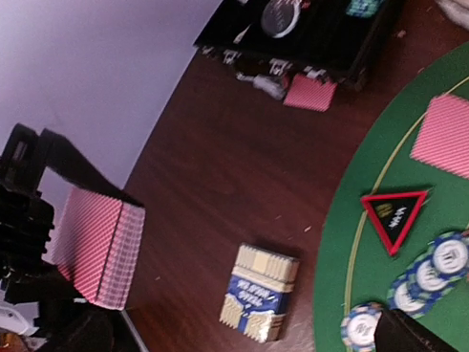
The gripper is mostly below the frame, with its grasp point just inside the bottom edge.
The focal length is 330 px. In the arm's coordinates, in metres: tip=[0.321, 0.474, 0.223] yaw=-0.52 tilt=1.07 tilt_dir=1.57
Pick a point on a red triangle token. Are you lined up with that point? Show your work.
Red triangle token: pixel (394, 211)
Spot straight below the gripper: (410, 304)
Gap right in the image ~ 0.000 m
Gap up in the image ~ 0.080 m
Image right, in the arm's axes = (cos(yaw), sin(yaw)) = (cos(-0.52), sin(-0.52)) = (0.868, -0.497)
Image up, in the arm's axes = (-sin(yaw), cos(yaw)) = (0.497, 0.868)
Move = gap right * image right + gap up * image up = 0.000 * (0.868, -0.497) + 0.080 * (0.497, 0.868) = (0.040, 0.069) m
Goal = tip + move = (0.321, 0.474) + (0.040, 0.069) = (0.361, 0.543) m
Distance to move = sqrt(0.040**2 + 0.069**2) = 0.080 m
Lined up (within 0.02 m)? 0.080 >= 0.02, so no
